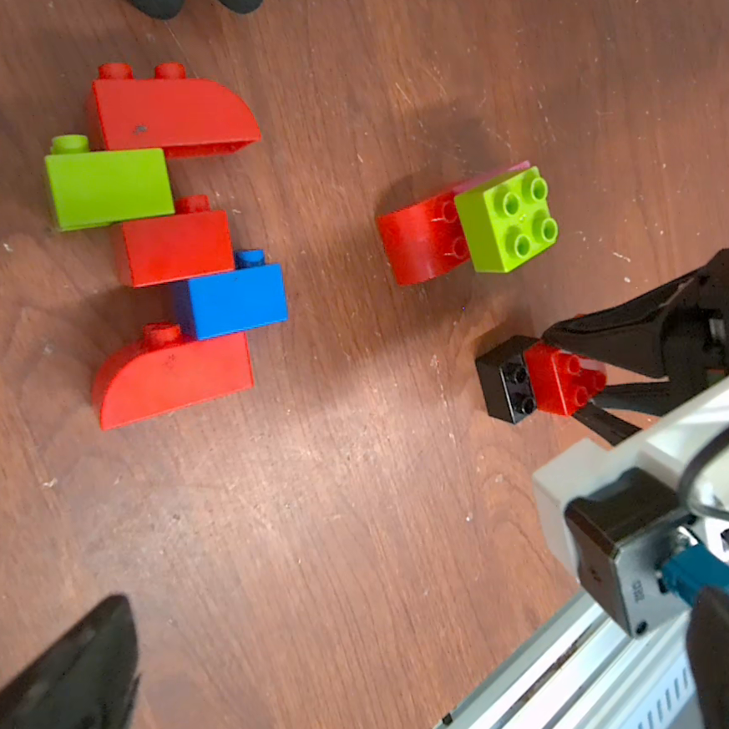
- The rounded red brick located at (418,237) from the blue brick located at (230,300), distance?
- approx 9.0 cm
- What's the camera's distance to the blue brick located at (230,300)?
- Close to 18.7 cm.
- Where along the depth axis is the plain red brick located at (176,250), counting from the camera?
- About 17.8 cm from the camera.
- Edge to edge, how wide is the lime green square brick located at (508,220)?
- Somewhere near 3.6 cm.
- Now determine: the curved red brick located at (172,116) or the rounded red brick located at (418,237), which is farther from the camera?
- That would be the rounded red brick.
